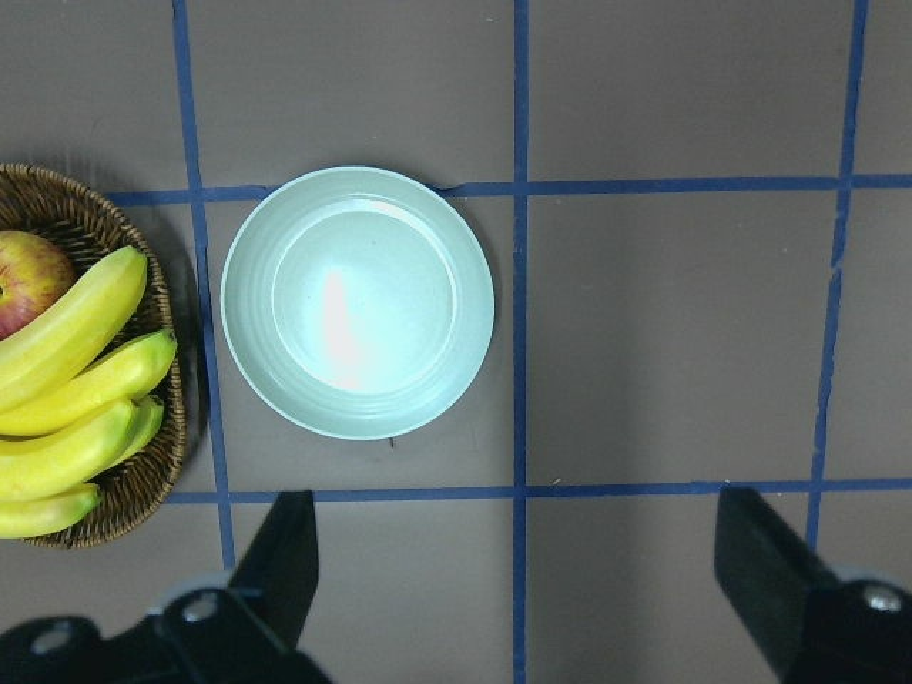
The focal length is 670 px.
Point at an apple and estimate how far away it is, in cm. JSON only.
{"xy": [26, 278], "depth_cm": 42.9}
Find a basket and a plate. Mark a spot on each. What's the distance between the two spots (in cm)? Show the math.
Basket: at (158, 472), depth ~ 49.5 cm
Plate: at (358, 302), depth ~ 49.4 cm
Difference across the image ~ 19.5 cm
Depth difference = 49.5 - 49.4 = 0.1 cm
Distance = sqrt(difference across the image**2 + depth difference**2) = sqrt(19.5**2 + 0.1**2) = 19.5 cm
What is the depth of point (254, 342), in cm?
49.0
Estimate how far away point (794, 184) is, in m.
0.488
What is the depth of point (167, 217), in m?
0.488
